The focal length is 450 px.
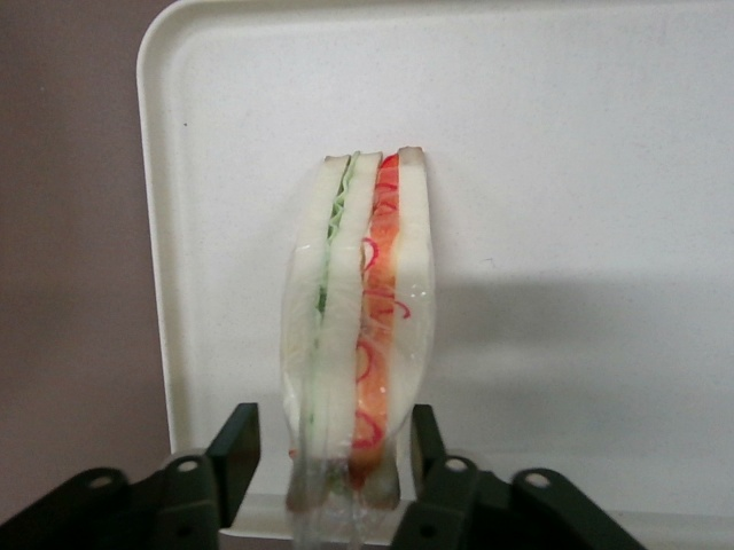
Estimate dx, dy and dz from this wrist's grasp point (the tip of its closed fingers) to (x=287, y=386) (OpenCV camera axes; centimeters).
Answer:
(-1.4, -1.9, -2.4)

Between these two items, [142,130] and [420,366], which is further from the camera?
[142,130]

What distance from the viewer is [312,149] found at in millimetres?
211

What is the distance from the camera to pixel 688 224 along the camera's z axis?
7.89 inches

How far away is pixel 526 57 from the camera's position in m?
0.20

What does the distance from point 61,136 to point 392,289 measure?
7.77 inches

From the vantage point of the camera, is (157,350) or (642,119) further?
(157,350)

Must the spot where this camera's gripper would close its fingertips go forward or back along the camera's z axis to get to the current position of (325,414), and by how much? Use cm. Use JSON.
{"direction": "back", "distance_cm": 3.1}

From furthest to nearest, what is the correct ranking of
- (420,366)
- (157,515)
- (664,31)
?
(664,31)
(420,366)
(157,515)

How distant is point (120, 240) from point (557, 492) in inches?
8.90

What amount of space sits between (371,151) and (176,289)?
120mm

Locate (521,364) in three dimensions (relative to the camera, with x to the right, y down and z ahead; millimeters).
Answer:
(74, 41, 218)

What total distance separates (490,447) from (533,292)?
82 mm

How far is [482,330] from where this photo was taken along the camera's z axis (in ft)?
0.71

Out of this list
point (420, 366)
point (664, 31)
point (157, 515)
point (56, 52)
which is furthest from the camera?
point (56, 52)

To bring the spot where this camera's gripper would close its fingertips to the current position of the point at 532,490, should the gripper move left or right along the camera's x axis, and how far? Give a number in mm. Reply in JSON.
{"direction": "right", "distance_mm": 49}

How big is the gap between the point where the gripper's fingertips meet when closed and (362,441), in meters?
0.04

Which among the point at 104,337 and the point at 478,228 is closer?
the point at 478,228

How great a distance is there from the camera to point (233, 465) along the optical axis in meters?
0.12

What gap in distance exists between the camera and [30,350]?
24.6 cm

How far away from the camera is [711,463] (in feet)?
0.71

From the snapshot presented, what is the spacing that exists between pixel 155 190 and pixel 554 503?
20.8cm

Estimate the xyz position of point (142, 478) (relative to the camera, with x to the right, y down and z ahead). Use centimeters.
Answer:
(-12.9, 11.3, 25.2)

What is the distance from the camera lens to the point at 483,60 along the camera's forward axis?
0.648 feet

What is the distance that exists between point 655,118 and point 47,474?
36.9 centimetres

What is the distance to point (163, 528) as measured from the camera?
0.09 meters

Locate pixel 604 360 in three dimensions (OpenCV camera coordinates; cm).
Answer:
(11.3, 3.8, 21.4)
